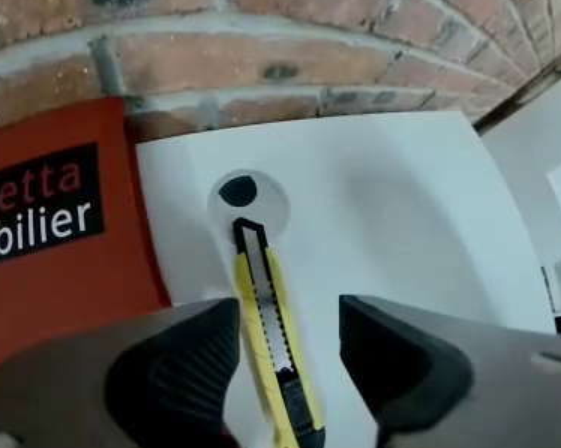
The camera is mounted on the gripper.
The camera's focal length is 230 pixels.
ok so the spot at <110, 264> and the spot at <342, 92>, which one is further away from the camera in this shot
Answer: The spot at <342, 92>
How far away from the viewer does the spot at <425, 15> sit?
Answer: 5.1 inches
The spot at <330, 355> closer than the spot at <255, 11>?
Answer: No
